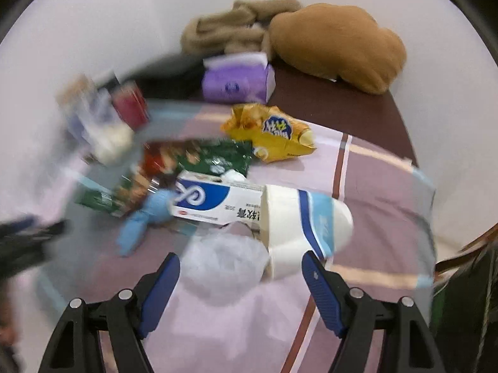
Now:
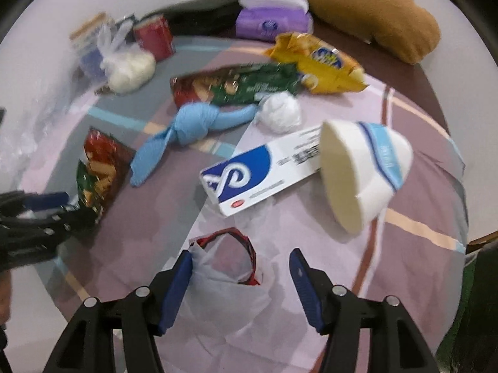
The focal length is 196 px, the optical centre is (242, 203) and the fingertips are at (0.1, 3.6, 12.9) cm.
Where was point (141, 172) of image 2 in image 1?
[127, 245]
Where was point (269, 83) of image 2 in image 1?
[224, 157]
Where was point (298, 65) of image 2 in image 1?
[249, 140]
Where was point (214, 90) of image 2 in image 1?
[179, 158]
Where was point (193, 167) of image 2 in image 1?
[167, 242]
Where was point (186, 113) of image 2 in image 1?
[155, 201]
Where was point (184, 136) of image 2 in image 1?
[156, 219]
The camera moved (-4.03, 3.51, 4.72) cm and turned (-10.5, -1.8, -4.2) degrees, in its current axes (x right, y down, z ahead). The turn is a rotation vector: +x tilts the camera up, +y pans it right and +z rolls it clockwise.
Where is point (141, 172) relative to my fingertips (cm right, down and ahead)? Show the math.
Same point in image 1: (127, 245)
Lens distortion: too large to triangulate
Estimated depth ≈ 16.9 cm
Right of the camera ≈ -9.8 cm
Down from the camera ≈ -3.0 cm
From the fingertips = (right, down, depth) - fingertips = (-9.8, -3.0, 16.9) - (0.1, 3.6, 12.9) = (-9.9, -6.6, 4.0) cm
Between the fingers? no
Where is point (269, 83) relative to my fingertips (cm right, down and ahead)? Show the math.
Same point in image 1: (224, 157)
Lens distortion: too large to triangulate
Estimated depth ≈ 19.1 cm
Right of the camera ≈ 3.0 cm
Down from the camera ≈ -13.8 cm
From the fingertips = (right, down, depth) - fingertips = (3.0, -13.8, 19.1) - (0.1, 3.6, 12.9) = (2.9, -17.4, 6.2) cm
Between the fingers? no
